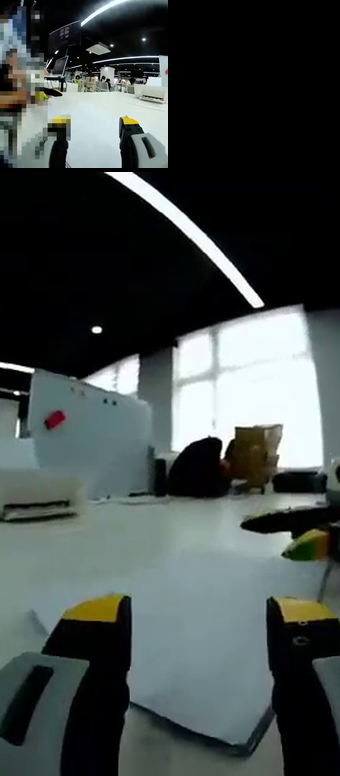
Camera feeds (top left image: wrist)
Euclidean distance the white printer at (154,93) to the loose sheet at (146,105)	28 cm
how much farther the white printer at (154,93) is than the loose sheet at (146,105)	10 cm
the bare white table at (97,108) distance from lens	32 cm
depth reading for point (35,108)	23 cm
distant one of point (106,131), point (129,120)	Point (106,131)
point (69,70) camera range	516 cm
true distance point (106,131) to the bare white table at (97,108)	17 cm
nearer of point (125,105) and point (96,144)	Point (96,144)
